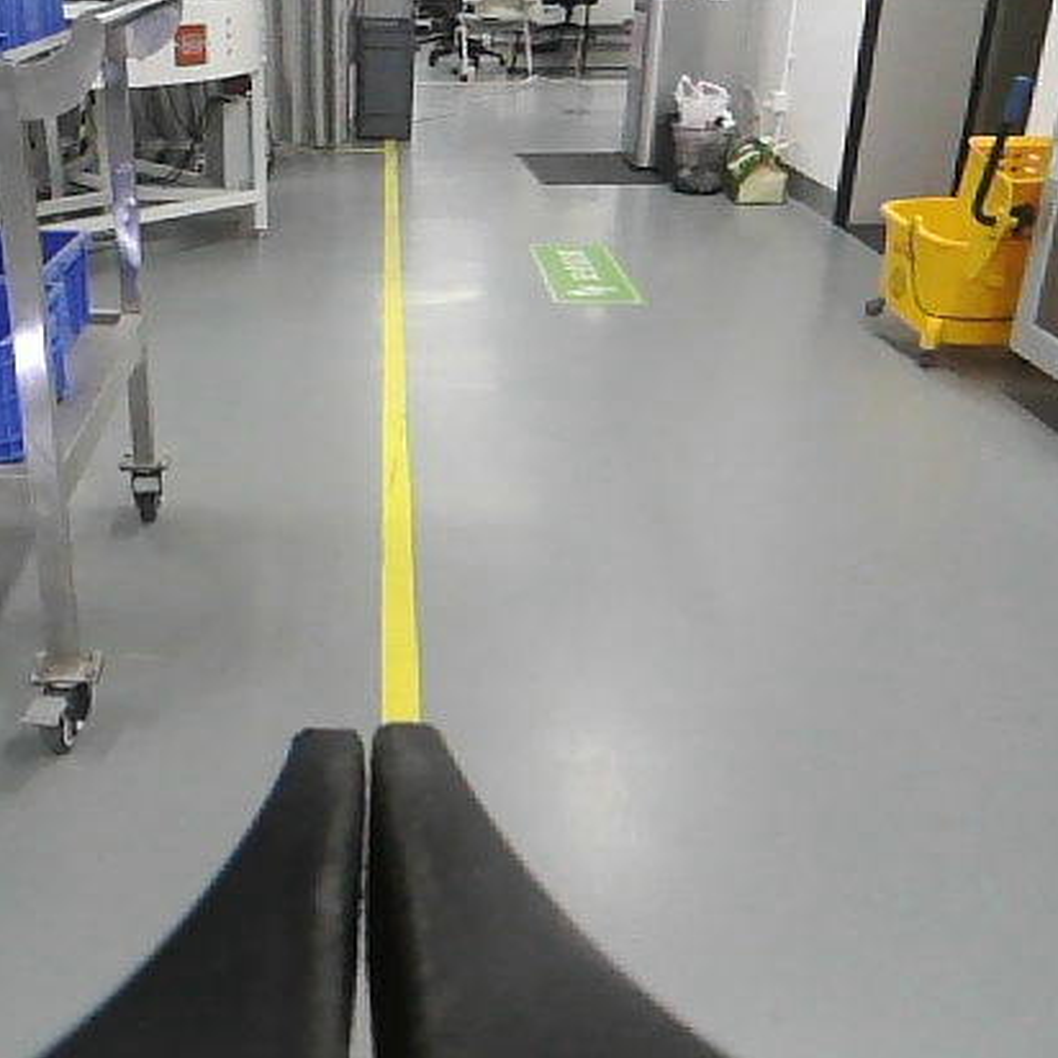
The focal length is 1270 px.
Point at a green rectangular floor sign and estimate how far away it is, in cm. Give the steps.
Location: (584, 273)
Opposite edges: (540, 274), (627, 274)
Size in the image = 627 - 540 = 87 px
True size ≈ 28.5 cm
Depth = focal length × true size / size in the image = 1270 × 28.5 / 87 = 416.0 cm
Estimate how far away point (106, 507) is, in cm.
250.7
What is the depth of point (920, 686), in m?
1.915
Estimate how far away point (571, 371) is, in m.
3.274
